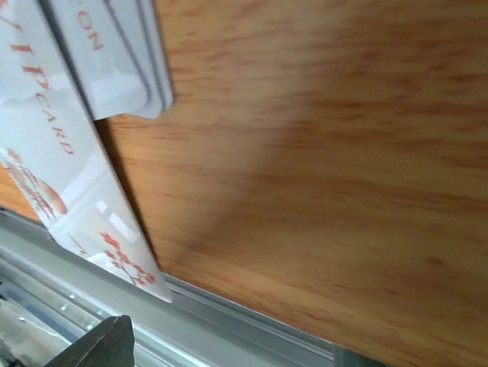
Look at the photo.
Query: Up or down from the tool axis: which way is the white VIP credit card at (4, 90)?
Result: up
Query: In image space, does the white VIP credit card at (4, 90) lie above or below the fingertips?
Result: above
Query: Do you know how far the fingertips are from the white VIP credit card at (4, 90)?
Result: 80 mm
